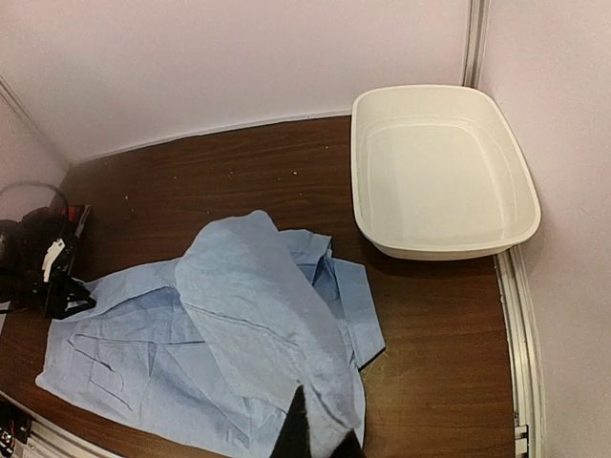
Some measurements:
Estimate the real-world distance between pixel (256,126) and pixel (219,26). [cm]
25

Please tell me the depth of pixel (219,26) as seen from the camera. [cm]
53

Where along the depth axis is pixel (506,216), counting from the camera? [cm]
46

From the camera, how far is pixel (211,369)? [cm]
42

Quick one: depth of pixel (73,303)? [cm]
48

